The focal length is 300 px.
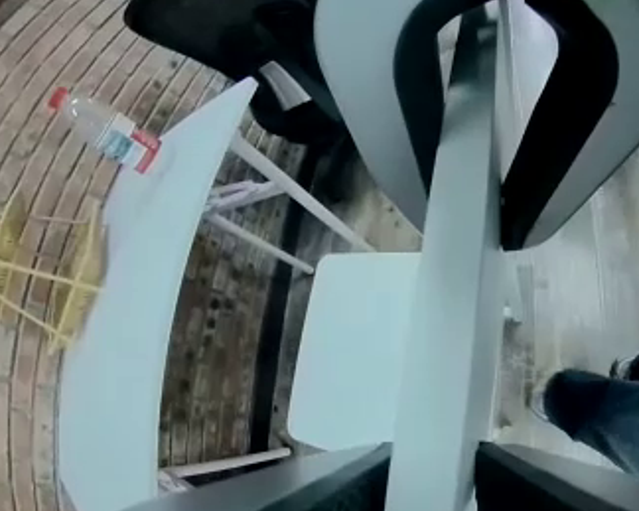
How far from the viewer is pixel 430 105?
88 millimetres

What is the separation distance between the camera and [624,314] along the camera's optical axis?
1.695 feet

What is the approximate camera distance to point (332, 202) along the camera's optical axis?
4.367 feet

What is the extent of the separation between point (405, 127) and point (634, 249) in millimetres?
984

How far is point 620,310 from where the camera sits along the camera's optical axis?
0.528 m

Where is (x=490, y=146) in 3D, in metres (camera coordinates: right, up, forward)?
(0.054, 0.039, 0.088)

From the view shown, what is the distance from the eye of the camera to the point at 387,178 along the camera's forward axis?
9.6 cm

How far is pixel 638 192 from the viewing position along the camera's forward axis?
59.1cm

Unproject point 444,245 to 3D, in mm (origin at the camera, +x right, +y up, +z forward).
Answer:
(34, 3, 79)

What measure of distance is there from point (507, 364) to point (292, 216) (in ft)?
3.482

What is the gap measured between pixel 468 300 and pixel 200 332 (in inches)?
41.82

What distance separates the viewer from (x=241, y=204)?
823mm

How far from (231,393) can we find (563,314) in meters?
1.127

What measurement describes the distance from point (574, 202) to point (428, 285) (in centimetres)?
6.0

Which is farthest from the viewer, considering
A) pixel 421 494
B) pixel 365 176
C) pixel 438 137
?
pixel 365 176

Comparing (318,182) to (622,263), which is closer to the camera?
(622,263)

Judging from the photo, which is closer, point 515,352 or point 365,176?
point 515,352

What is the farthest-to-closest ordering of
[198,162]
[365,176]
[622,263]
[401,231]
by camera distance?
[365,176], [401,231], [622,263], [198,162]

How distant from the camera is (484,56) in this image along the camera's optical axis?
0.097m

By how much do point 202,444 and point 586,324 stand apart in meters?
1.261

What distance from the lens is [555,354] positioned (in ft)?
1.991

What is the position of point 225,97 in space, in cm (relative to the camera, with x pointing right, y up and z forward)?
(-17.1, 26.6, 51.8)

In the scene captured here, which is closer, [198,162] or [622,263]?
[198,162]
